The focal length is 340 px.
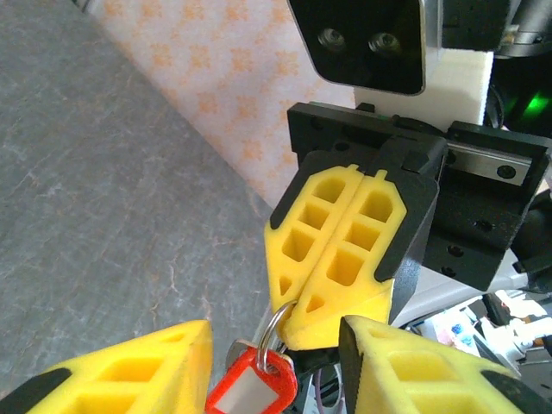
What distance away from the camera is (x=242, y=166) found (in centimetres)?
78.9

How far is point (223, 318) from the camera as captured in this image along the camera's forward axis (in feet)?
1.583

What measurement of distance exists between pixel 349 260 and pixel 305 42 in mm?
76

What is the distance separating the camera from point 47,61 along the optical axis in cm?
53.2

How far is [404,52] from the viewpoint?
10.0 centimetres

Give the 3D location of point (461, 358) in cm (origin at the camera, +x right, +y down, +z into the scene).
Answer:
(3.7, 3.0, 6.6)

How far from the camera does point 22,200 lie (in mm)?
382

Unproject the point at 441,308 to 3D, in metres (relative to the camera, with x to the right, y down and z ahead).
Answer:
(0.219, 0.130, 0.436)

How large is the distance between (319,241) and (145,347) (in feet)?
0.214

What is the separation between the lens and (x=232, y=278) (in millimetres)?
542

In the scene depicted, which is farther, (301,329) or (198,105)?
(198,105)

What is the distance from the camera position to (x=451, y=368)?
63mm

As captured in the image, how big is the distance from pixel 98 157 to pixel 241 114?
335 mm

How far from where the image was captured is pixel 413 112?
5.52 inches

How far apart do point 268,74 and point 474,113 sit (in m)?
0.614

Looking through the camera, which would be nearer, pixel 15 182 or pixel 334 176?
pixel 334 176

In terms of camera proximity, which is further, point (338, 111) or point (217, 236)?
point (217, 236)

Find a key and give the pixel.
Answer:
(236, 351)
